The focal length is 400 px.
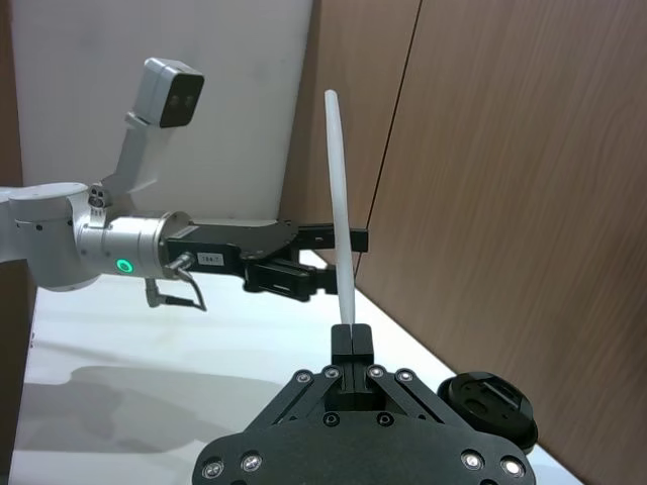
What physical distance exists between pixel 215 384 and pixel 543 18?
1.847 ft

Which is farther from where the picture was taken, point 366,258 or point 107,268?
point 366,258

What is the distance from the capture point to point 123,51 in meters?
0.752

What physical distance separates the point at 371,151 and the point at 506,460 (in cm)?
66.5

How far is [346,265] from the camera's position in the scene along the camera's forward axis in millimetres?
177

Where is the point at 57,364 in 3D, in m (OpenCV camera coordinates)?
(-0.310, 0.141, 0.455)

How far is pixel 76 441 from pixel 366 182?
56.3cm

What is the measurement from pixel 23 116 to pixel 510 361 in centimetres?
91.1

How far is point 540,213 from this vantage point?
1.501ft

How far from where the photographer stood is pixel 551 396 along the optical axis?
452 millimetres

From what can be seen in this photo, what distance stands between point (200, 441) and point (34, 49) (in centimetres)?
73.5

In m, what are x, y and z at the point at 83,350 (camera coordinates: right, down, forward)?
(-0.295, 0.131, 0.481)

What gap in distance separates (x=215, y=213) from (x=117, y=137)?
272 mm

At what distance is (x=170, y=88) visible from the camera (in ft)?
0.860

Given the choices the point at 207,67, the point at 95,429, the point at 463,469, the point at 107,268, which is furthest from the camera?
the point at 207,67

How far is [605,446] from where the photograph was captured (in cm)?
40.6

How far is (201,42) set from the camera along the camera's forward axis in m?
0.804

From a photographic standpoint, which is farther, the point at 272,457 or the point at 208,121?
the point at 208,121

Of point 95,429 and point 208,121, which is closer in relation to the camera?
point 95,429

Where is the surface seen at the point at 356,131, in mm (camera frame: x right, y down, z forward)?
(59, -211, 756)

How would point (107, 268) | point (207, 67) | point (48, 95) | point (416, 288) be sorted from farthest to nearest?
point (207, 67) > point (48, 95) > point (416, 288) > point (107, 268)

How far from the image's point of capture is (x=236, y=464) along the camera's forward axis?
0.299 ft

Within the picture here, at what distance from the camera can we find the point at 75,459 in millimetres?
353
